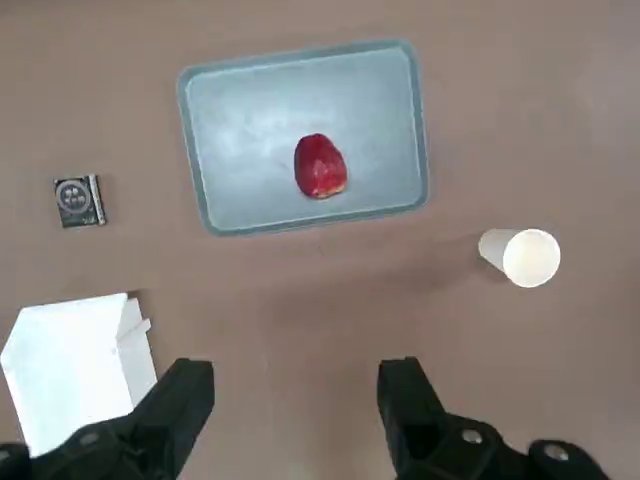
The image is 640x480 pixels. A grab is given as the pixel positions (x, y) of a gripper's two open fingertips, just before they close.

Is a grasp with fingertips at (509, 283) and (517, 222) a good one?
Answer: Yes

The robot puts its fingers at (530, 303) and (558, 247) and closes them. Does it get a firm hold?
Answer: No

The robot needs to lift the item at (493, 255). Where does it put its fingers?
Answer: [[505, 283], [531, 224]]

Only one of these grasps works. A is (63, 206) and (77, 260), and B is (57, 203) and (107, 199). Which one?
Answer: B

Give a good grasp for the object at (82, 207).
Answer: [[72, 174], [85, 230]]

